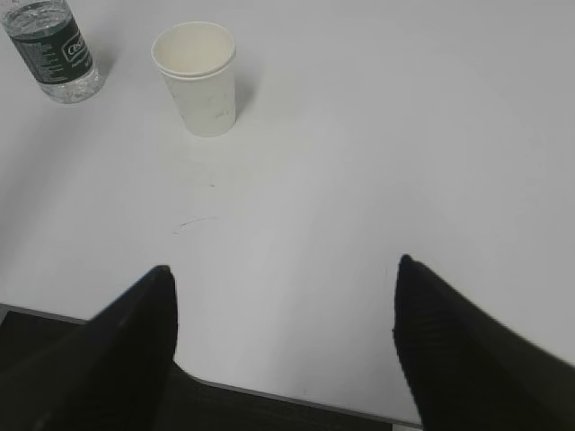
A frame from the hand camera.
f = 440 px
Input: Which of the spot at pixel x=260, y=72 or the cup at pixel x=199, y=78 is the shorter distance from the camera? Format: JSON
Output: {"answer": "cup at pixel x=199, y=78"}
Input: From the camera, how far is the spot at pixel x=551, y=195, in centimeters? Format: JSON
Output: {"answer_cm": 40.7}
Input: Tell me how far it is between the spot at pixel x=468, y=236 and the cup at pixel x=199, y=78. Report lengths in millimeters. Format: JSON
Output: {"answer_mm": 265}
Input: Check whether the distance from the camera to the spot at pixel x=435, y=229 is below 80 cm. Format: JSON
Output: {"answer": true}
